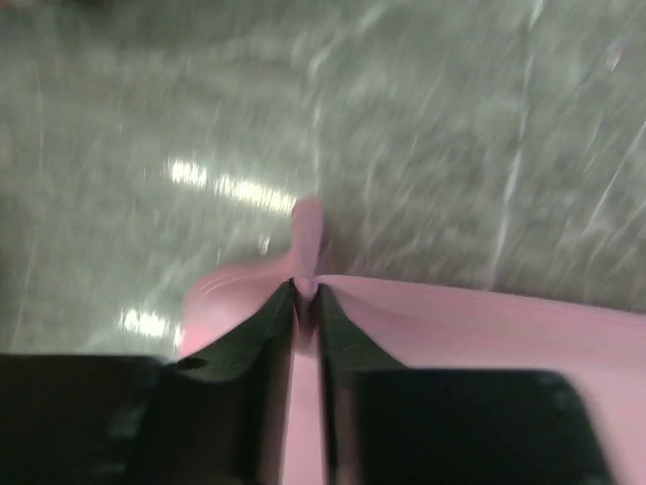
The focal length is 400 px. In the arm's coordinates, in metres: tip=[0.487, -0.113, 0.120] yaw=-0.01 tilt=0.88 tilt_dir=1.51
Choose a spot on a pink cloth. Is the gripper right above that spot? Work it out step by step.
Pink cloth: pixel (427, 325)
Going straight down, the gripper lands at: (303, 272)
Gap right in the picture ≈ 0.079 m
Gap up in the picture ≈ -0.033 m
Picture right, in the arm's axes = (cos(yaw), sin(yaw)) = (cos(-0.01), sin(-0.01)) = (1.000, -0.010)
Picture up, in the arm's axes = (-sin(yaw), cos(yaw)) = (0.010, 1.000)
Move = gap right × picture right + gap up × picture up = 0.079 × (1.000, -0.010) + (-0.033) × (0.010, 1.000) = (0.079, -0.034) m
Target = tip + move = (0.487, -0.113) + (0.079, -0.034) = (0.566, -0.147) m
Length of the move = √(0.079² + (-0.034)²) = 0.086 m
Lined up (within 0.02 m)? 0.086 ≥ 0.02, so no
